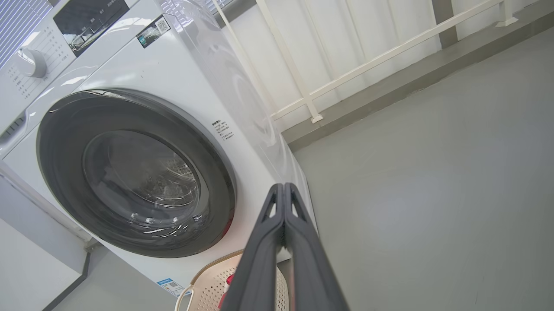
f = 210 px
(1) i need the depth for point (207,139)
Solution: 453mm
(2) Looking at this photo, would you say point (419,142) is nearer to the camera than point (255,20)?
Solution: Yes
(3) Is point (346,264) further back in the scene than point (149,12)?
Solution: Yes
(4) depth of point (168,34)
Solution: 389mm
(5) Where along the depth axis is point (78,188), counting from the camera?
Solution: 550mm
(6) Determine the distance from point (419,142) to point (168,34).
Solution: 916mm
